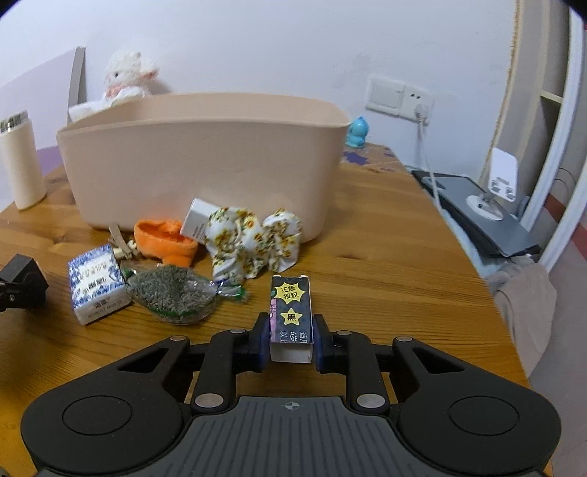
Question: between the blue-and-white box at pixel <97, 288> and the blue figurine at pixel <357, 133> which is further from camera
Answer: the blue figurine

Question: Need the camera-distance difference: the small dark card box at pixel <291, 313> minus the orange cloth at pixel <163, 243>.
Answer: -71mm

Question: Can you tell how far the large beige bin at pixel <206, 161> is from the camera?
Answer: 189mm

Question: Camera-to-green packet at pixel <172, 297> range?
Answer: 174mm

